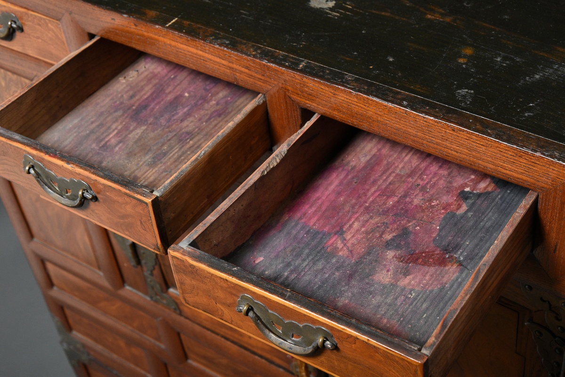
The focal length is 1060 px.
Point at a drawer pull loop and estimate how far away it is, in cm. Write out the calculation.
Pixel: (285, 329)
Edges: (237, 307), (334, 349)
Span in the image = sqrt((334 - 237)^2 + (349 - 307)^2) = 106 px
Physical span ≈ 8.0 cm
Distance from the camera = focal length * physical span / span in the image = 1060 * 8.0 / 106 = 80.0 cm
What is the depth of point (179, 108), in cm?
98.4
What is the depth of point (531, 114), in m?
0.83
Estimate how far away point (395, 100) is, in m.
0.85
